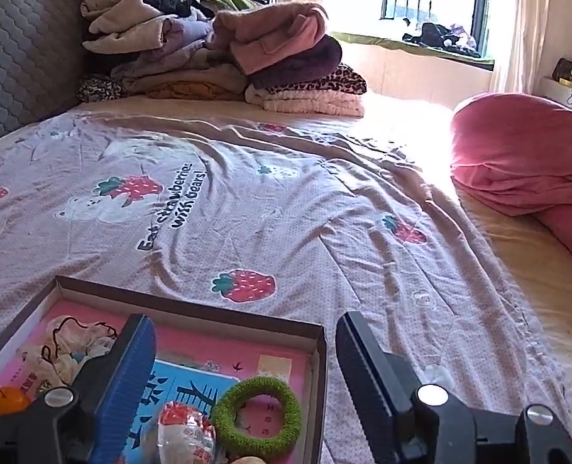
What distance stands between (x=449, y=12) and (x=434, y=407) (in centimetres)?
368.9

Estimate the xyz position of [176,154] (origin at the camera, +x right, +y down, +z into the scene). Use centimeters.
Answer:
(-21.9, -15.7, 74.2)

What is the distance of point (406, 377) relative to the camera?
8.8cm

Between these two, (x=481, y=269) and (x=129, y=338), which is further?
(x=481, y=269)

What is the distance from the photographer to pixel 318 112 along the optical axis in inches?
45.79

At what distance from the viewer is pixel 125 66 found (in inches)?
45.98

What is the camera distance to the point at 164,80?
118.0 cm

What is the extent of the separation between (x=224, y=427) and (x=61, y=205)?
1.497 feet

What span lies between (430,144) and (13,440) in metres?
1.032

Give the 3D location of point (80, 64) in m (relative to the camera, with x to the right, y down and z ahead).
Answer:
(-0.725, -0.605, 1.148)

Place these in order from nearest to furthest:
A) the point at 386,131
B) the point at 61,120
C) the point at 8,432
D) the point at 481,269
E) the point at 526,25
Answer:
1. the point at 8,432
2. the point at 481,269
3. the point at 61,120
4. the point at 386,131
5. the point at 526,25

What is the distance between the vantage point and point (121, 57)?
1153 millimetres

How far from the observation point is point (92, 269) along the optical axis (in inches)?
17.14

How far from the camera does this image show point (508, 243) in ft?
1.966

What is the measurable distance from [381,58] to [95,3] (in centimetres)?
204.9

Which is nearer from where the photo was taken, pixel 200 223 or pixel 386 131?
pixel 200 223

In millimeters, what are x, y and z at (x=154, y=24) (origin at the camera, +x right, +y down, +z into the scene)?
(-417, -681, 1075)

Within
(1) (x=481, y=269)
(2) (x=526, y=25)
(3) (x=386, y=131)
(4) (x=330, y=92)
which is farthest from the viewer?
(2) (x=526, y=25)

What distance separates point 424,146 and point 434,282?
1.774 ft

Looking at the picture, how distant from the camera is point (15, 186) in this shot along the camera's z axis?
0.569 metres

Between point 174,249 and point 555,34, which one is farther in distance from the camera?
point 555,34

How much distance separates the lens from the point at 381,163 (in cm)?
80.1

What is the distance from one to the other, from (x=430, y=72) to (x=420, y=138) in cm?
191.4
